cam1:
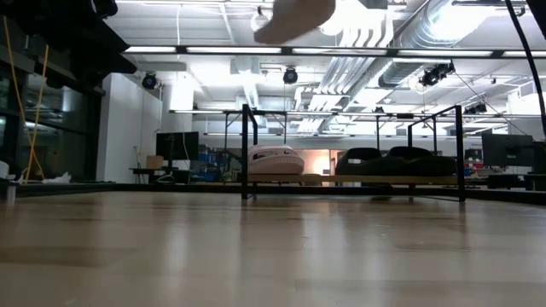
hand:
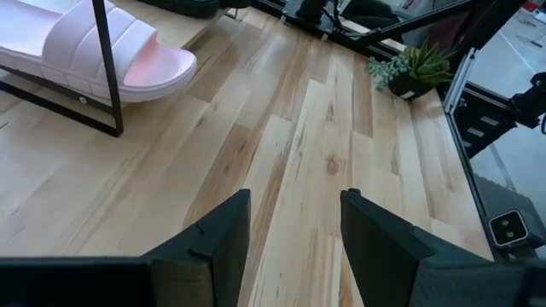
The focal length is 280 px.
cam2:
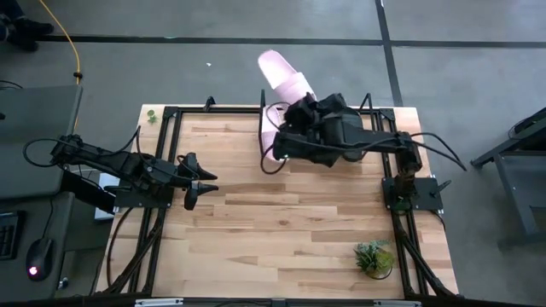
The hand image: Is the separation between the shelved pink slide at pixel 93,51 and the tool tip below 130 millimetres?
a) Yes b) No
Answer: b)
